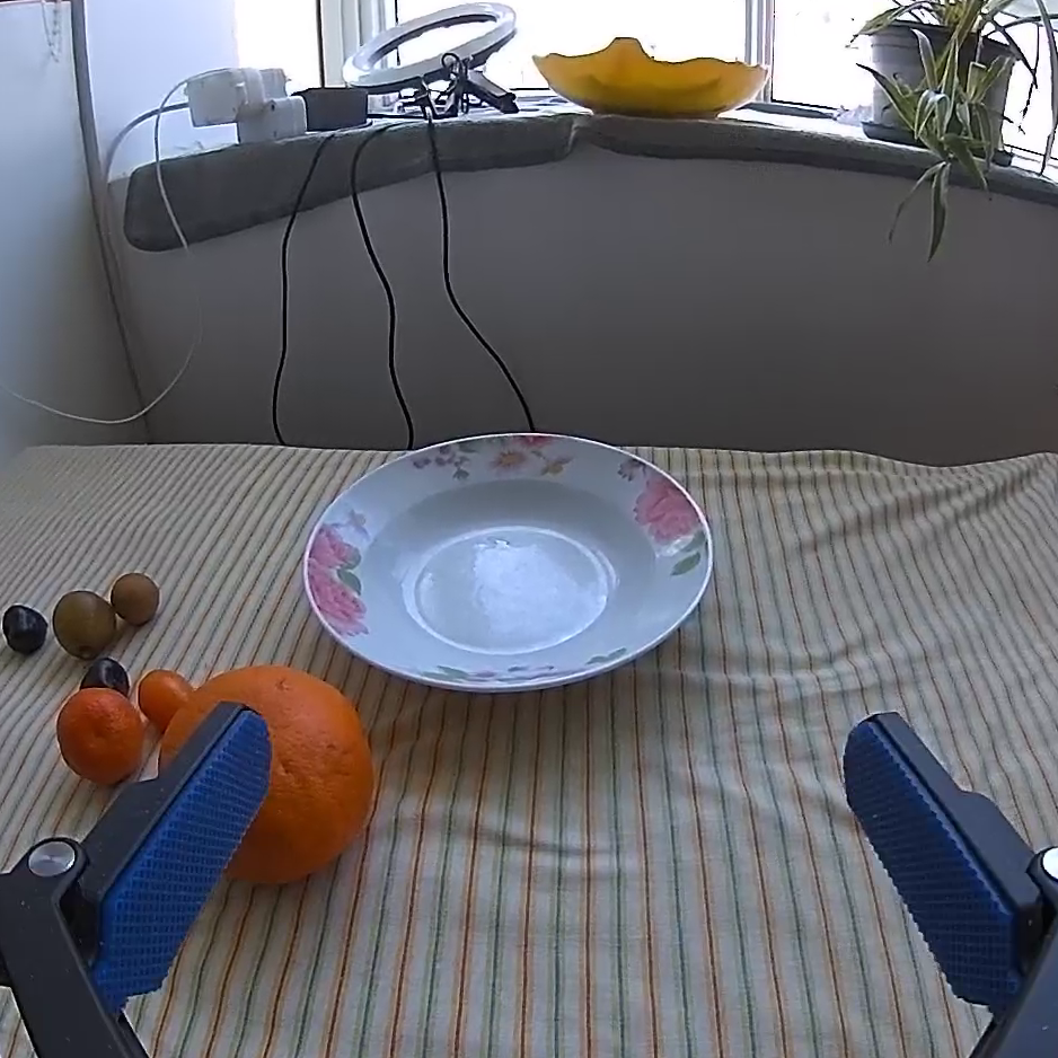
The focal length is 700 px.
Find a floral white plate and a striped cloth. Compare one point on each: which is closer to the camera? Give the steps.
Floral white plate: at (494, 560), depth: about 32.9 cm
Striped cloth: at (614, 997), depth: about 16.4 cm
Comparison: 16.4 < 32.9
Answer: striped cloth
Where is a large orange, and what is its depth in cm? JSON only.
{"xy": [319, 799], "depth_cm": 18.0}
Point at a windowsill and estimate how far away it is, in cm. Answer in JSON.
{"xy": [231, 187], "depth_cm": 49.3}
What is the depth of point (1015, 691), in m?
0.248
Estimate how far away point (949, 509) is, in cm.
34.9
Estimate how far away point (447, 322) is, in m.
0.536
